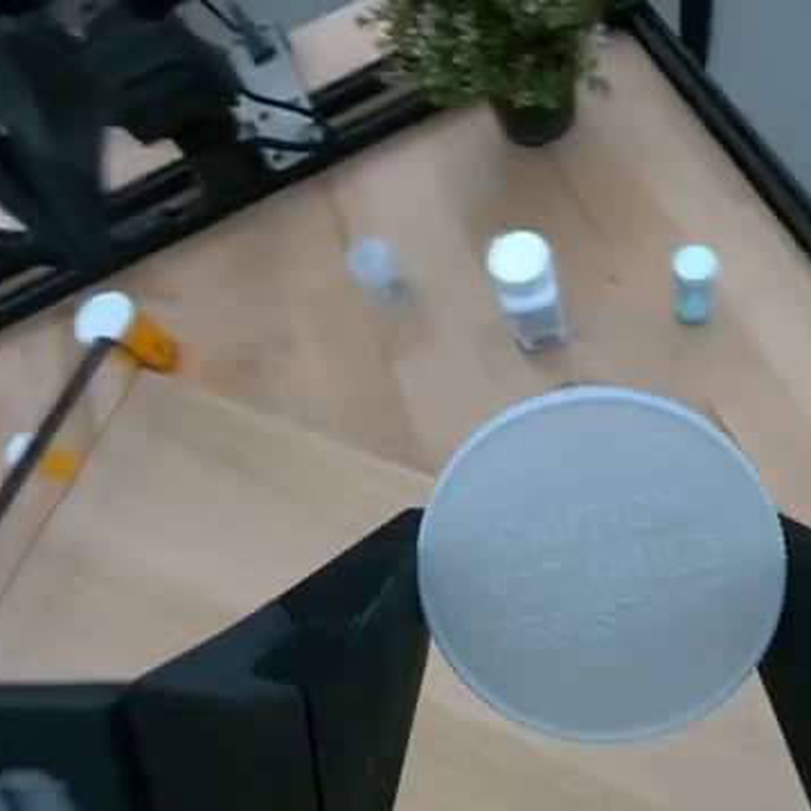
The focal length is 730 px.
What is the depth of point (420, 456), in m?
0.505
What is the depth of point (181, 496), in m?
0.364
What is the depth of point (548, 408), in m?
0.087
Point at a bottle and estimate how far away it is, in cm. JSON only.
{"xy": [519, 255], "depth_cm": 45.5}
